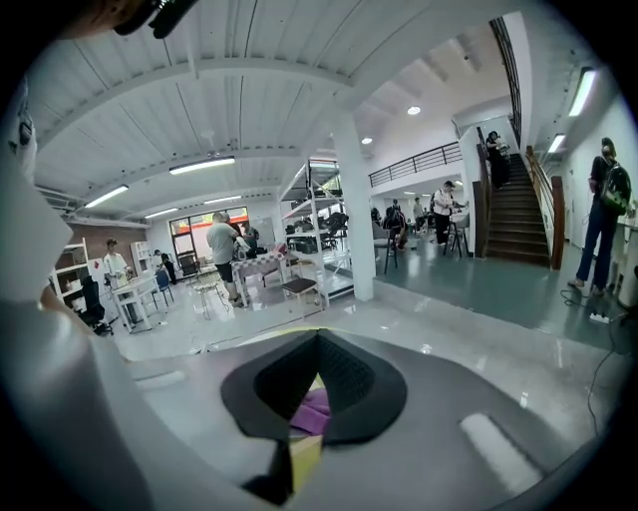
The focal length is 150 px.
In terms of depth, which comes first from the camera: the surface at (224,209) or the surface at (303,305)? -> The surface at (303,305)
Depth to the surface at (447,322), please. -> 1.11 metres
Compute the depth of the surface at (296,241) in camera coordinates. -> 3.14 metres
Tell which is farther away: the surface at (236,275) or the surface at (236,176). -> The surface at (236,176)
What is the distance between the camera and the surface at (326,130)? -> 1.96 metres
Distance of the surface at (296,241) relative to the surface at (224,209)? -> 3.05 metres
